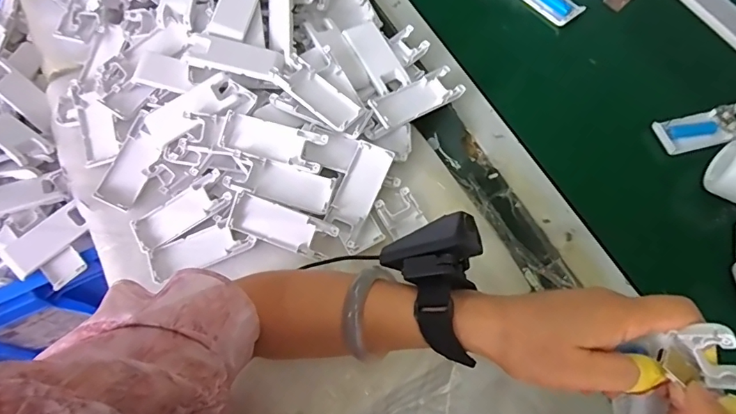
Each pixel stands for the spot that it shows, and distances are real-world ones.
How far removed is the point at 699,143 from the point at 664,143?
0.04 meters

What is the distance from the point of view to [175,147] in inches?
18.43

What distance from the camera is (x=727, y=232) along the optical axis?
471 millimetres

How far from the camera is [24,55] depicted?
0.57 m

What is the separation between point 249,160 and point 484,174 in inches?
9.70

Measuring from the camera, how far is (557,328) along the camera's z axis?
0.905ft

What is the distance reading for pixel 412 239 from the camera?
331 mm

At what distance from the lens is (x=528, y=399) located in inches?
15.62

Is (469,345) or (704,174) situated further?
(704,174)

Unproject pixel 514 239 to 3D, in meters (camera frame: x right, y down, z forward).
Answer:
(0.148, 0.033, 0.465)

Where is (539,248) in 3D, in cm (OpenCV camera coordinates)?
(17.0, 4.1, 46.0)

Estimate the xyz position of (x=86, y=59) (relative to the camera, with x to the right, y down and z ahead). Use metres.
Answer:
(-0.341, -0.178, 0.546)

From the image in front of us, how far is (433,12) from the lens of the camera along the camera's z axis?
600mm

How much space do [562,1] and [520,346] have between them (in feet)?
1.57

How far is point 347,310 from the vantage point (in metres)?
0.33

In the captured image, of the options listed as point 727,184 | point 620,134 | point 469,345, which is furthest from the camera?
point 620,134

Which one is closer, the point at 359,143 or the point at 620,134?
the point at 359,143

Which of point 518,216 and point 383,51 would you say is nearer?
point 518,216

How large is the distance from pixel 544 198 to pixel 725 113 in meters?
0.23

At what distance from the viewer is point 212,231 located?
460 millimetres

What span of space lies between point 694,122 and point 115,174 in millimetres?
622

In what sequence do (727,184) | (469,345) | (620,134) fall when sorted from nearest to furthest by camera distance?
(469,345)
(727,184)
(620,134)

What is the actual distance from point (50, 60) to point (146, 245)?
11.38 inches
